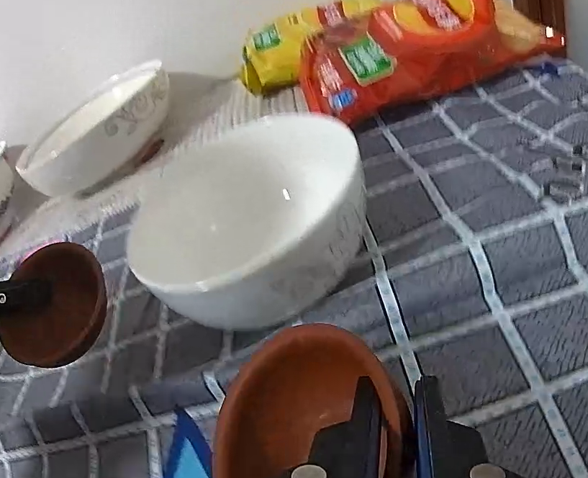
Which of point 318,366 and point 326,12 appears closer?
point 318,366

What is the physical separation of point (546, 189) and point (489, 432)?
0.397 ft

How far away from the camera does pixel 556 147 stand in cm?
22.1

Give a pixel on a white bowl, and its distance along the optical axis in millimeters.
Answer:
(252, 219), 250 millimeters

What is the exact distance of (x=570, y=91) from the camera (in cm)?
27.2

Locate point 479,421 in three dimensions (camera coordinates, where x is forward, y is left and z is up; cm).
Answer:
(14.0, -6.5, -6.6)

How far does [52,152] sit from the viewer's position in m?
0.47

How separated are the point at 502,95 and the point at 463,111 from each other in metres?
0.04

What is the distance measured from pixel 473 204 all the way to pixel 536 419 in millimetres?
115

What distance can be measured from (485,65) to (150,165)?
31.0 centimetres

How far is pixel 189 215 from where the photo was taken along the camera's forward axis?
0.24 m

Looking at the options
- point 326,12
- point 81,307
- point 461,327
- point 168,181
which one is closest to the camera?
point 461,327

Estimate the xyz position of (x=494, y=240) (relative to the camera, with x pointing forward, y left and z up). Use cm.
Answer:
(17.9, -8.6, 0.0)

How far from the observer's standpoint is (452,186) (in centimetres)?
23.3

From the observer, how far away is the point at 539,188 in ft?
0.63

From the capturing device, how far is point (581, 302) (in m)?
0.16

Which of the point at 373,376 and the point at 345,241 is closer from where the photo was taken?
the point at 373,376

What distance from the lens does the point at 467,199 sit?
22.1cm
